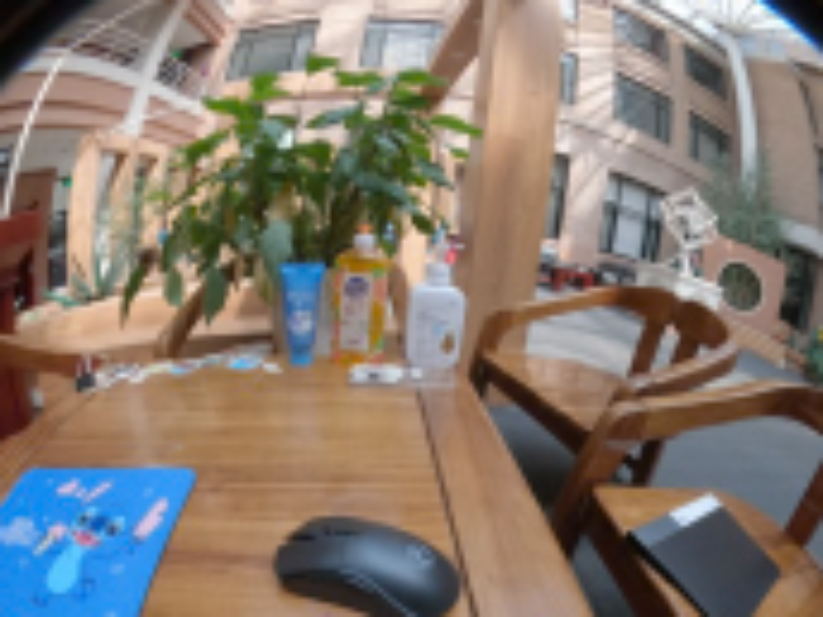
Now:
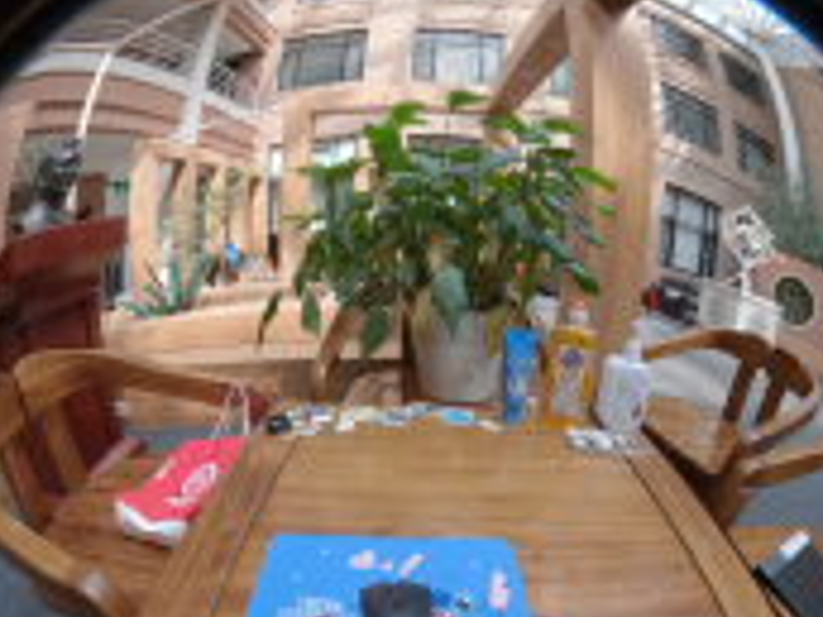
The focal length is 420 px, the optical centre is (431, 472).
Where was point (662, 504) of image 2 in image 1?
[435, 437]
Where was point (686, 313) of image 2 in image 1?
hidden
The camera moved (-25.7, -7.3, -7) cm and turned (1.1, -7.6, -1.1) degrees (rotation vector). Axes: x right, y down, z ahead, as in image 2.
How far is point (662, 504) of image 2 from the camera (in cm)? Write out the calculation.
Same point in image 1: (435, 437)
Lens distortion: too large to triangulate
Estimated depth ≈ 51.9 cm
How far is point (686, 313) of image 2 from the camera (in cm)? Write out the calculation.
Same point in image 1: hidden, so can't triangulate
Estimated depth ≈ 538.7 cm
